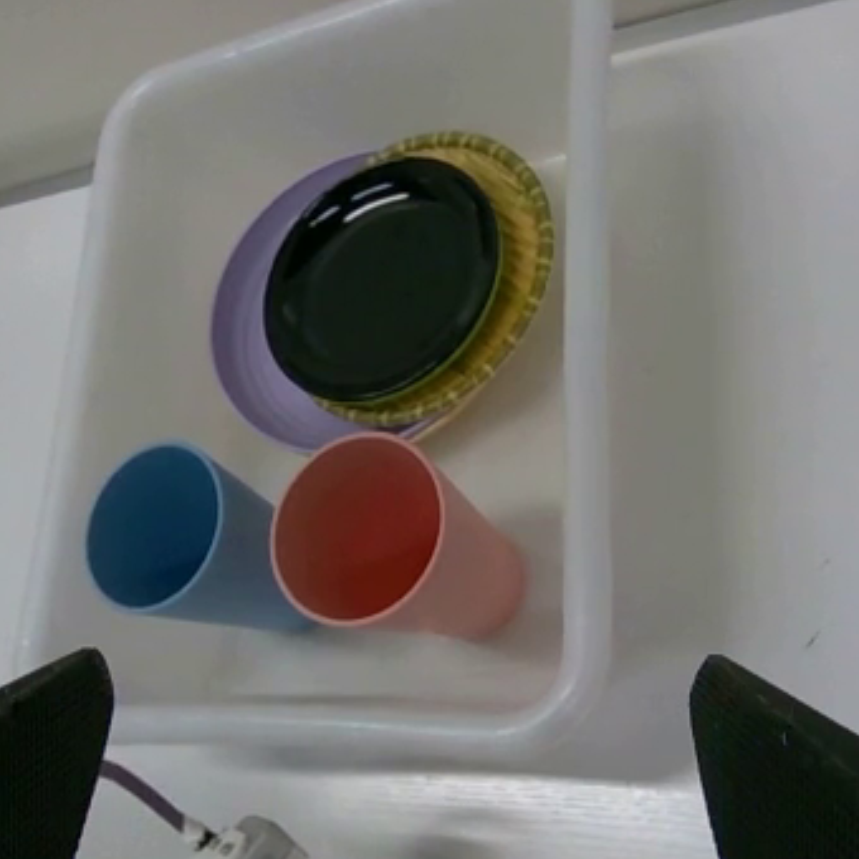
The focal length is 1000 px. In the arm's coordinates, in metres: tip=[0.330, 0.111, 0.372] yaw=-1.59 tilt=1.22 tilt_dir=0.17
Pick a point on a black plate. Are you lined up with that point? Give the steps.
Black plate: pixel (382, 276)
Spot straight below the gripper: (778, 801)
Error right in the picture ≈ -0.178 m
Error up in the picture ≈ 0.287 m
Picture right, in the arm's axes = (cos(yaw), sin(yaw)) = (cos(-1.59), sin(-1.59)) = (-0.019, -1.000)
Picture up, in the arm's axes = (-sin(yaw), cos(yaw)) = (1.000, -0.019)
Move = error right × picture right + error up × picture up = -0.178 × (-0.019, -1.000) + 0.287 × (1.000, -0.019) = (0.290, 0.173) m
New position = tip + move = (0.330, 0.111) + (0.290, 0.173) = (0.620, 0.284) m
Length of the move = √(0.290² + 0.173²) = 0.338 m
Lined up (within 0.02 m)? 0.338 ≥ 0.02, so no
